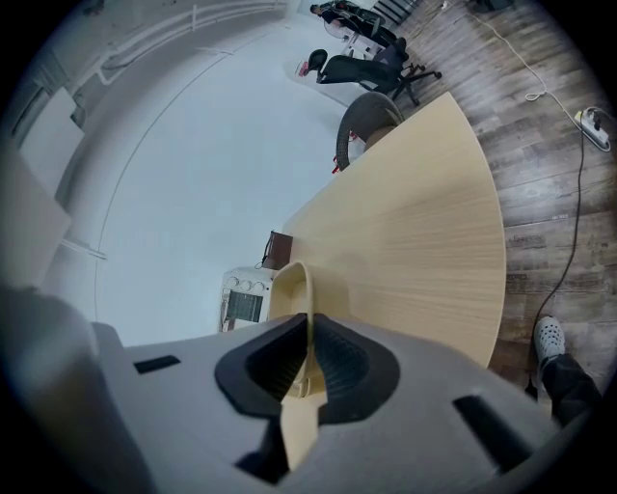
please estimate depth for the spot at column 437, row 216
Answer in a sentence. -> The spot at column 437, row 216 sits 11.9cm from the camera.
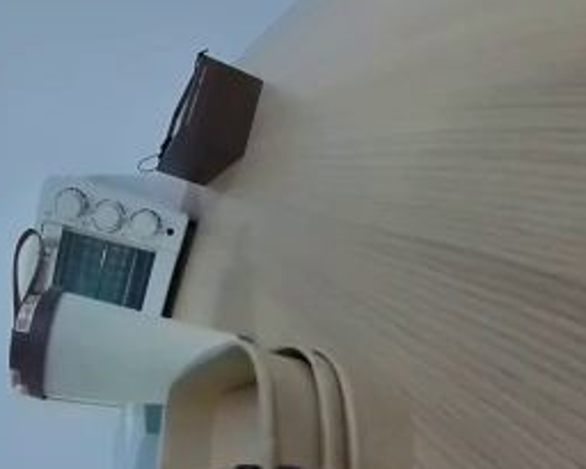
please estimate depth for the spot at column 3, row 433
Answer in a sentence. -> The spot at column 3, row 433 sits 67.4cm from the camera.
